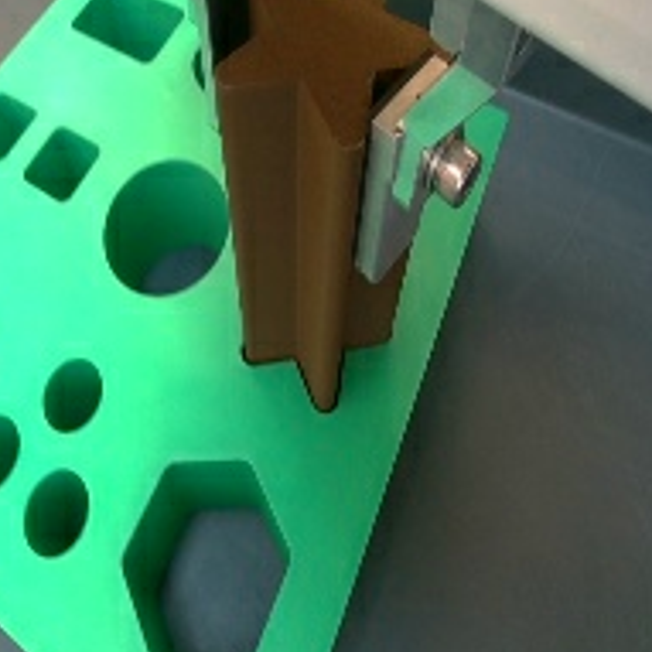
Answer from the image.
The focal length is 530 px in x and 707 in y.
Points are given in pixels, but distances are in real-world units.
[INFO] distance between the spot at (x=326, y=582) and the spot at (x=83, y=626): 7.5 cm
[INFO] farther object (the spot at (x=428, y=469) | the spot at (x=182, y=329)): The spot at (x=428, y=469)
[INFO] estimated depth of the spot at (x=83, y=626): 15.9 cm
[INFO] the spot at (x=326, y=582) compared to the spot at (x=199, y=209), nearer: The spot at (x=326, y=582)
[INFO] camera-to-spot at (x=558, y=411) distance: 24.8 cm
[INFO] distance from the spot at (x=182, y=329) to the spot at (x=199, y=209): 6.5 cm
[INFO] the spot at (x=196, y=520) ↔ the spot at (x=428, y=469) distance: 9.9 cm
